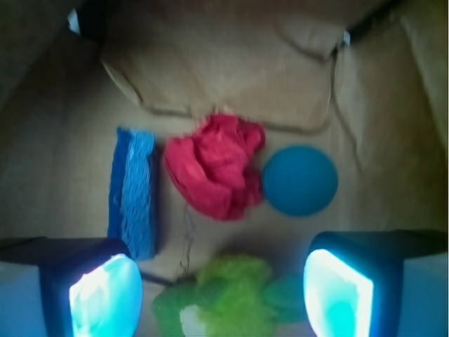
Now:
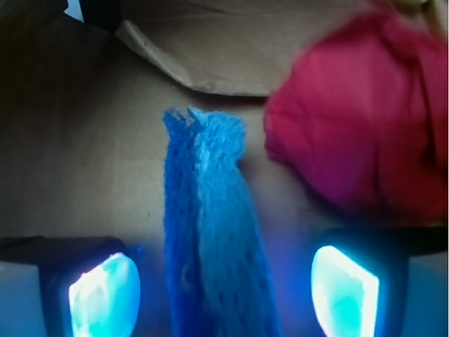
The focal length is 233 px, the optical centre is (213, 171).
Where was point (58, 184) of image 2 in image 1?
[61, 144]
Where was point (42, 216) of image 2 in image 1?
[52, 161]
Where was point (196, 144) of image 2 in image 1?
[130, 145]
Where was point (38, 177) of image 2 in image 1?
[51, 139]
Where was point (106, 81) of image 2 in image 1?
[93, 81]
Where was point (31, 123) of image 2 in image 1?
[46, 107]
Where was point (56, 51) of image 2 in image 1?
[62, 57]
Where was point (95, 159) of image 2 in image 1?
[83, 131]
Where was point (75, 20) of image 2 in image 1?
[74, 33]
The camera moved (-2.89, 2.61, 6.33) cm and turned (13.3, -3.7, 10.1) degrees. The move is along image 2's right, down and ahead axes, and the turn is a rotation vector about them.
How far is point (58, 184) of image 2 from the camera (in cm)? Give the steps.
In image 1: (61, 144)
Lens distortion: too large to triangulate
Depth ~ 7.3 cm
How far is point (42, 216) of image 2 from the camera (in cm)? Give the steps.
In image 1: (52, 161)
Lens distortion: too large to triangulate
Depth ~ 6.8 cm
